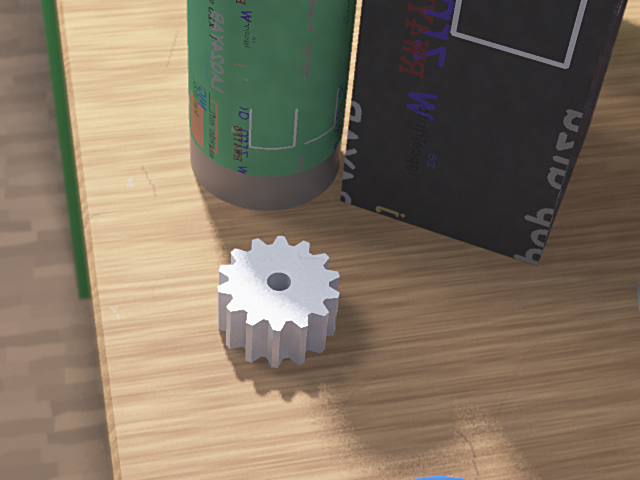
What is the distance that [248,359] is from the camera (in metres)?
0.343

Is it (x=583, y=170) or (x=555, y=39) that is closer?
(x=555, y=39)

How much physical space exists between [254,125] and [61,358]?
798mm

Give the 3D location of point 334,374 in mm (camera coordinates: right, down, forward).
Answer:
(4, 37, 343)

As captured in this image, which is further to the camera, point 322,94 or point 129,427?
point 322,94

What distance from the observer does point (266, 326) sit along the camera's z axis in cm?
33.5

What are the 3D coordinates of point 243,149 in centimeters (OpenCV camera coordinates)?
(-2.3, -2.7, 36.4)

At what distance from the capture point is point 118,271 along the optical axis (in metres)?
0.362

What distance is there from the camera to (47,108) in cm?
133.1

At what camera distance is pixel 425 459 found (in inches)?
12.83

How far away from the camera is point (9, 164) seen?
4.171 feet

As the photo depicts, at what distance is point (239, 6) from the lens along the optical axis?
0.326m

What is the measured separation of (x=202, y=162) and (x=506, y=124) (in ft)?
0.317

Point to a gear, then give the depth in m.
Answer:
(277,301), 0.337 m

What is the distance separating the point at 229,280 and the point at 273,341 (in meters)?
0.022

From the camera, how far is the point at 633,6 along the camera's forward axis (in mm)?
465

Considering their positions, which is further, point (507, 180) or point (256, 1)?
point (507, 180)

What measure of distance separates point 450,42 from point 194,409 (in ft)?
0.391
